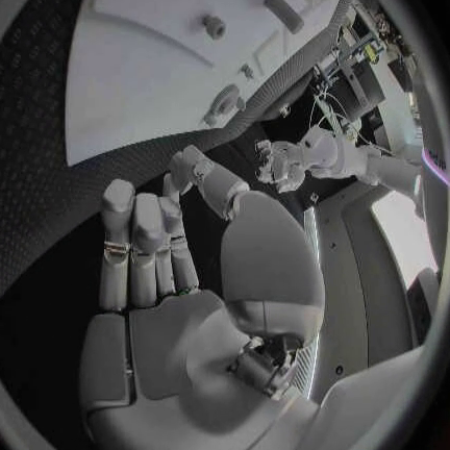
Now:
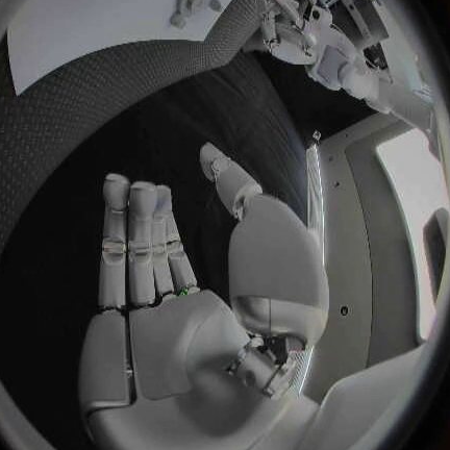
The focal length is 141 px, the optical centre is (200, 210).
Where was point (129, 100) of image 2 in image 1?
[155, 174]
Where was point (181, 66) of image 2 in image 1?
[201, 146]
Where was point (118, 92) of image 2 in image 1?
[148, 170]
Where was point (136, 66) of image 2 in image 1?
[168, 151]
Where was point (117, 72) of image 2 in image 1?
[152, 156]
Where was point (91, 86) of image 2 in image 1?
[129, 168]
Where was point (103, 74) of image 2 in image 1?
[141, 158]
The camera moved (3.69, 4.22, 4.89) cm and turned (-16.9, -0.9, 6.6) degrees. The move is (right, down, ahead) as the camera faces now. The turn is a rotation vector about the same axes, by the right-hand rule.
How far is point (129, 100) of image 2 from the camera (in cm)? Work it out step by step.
In image 1: (155, 174)
Lens distortion: too large to triangulate
Depth ~ 24.9 cm
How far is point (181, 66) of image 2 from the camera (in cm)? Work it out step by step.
In image 1: (201, 146)
Lens distortion: too large to triangulate
Depth ~ 30.8 cm
